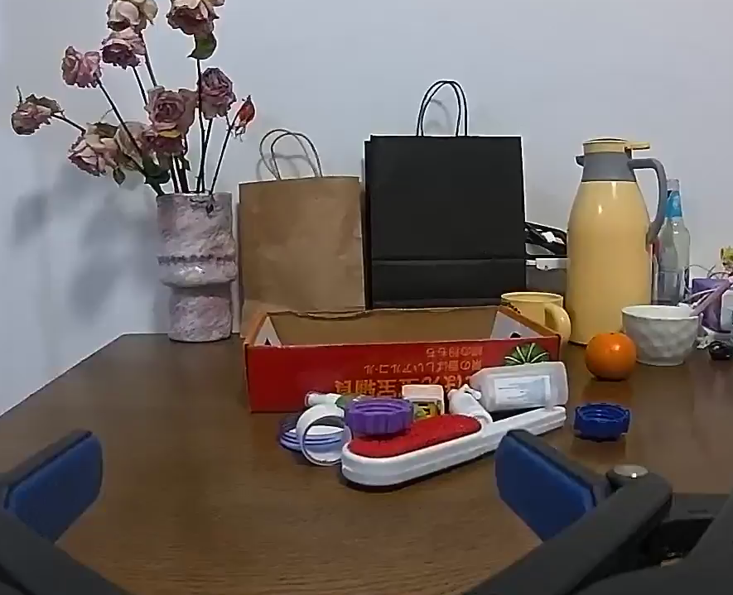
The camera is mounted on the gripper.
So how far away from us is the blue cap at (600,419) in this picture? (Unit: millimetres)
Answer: It's 523 mm away.
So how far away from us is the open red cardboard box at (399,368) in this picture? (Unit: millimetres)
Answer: It's 624 mm away.
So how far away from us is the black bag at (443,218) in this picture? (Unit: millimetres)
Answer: It's 981 mm away.
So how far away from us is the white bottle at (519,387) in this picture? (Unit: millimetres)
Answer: It's 566 mm away.
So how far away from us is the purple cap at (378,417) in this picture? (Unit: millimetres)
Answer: It's 465 mm away.
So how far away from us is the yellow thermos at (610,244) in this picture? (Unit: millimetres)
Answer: It's 873 mm away.
